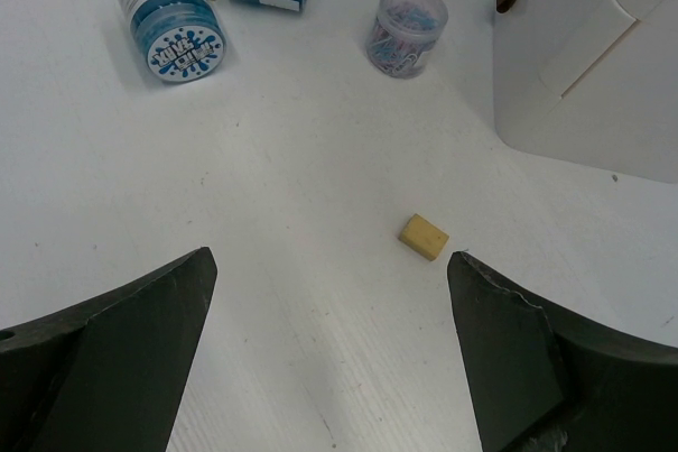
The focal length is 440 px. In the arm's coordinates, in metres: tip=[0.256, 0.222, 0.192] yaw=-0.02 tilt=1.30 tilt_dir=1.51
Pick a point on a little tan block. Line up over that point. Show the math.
Little tan block: pixel (424, 237)
Spot straight below the gripper: (299, 334)
Gap right in the picture ≈ 0.090 m
Gap up in the picture ≈ 0.073 m
Picture right, in the arm's axes = (cos(yaw), sin(yaw)) = (cos(-0.02), sin(-0.02)) = (1.000, -0.020)
Picture up, in the arm's axes = (-sin(yaw), cos(yaw)) = (0.020, 1.000)
Move = gap right × picture right + gap up × picture up = 0.090 × (1.000, -0.020) + 0.073 × (0.020, 1.000) = (0.091, 0.071) m
Goal = tip + move = (0.256, 0.222) + (0.091, 0.071) = (0.347, 0.293) m
Distance to move = √(0.091² + 0.071²) = 0.115 m
Lined up to begin with (within 0.02 m)? 0.115 ≥ 0.02, so no
